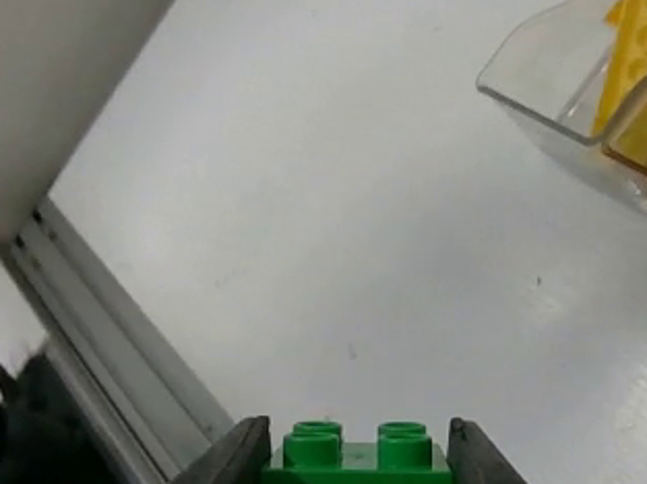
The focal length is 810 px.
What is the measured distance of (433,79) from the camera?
0.51m

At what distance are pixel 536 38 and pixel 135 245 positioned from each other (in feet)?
1.15

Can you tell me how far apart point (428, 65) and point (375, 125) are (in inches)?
1.94

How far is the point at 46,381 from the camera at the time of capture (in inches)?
24.50

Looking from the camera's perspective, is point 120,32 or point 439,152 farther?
point 120,32

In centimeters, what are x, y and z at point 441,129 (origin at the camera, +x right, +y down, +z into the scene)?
(7.0, -6.6, 48.6)

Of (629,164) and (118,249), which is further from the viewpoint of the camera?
(118,249)

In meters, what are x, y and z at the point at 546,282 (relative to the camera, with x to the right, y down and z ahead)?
(0.112, 0.020, 0.402)

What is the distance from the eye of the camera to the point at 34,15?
736 mm

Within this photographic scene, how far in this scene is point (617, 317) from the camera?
1.218ft

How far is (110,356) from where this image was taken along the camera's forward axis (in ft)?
1.99

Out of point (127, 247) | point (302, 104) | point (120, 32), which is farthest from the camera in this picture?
point (120, 32)

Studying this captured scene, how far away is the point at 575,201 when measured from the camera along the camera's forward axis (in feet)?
1.35

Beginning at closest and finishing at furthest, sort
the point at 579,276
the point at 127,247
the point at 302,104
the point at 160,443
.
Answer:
the point at 579,276
the point at 160,443
the point at 302,104
the point at 127,247

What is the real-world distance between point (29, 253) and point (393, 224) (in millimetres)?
398

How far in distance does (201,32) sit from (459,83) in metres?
0.28

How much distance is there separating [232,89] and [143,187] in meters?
0.10

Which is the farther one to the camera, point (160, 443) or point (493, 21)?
point (160, 443)

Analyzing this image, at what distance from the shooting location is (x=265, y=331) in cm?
51.2

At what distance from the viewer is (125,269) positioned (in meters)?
0.63

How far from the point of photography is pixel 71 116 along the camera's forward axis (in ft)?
2.58

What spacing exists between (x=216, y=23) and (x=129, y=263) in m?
0.21

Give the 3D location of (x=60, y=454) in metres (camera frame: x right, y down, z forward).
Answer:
(-0.178, 0.144, 0.551)
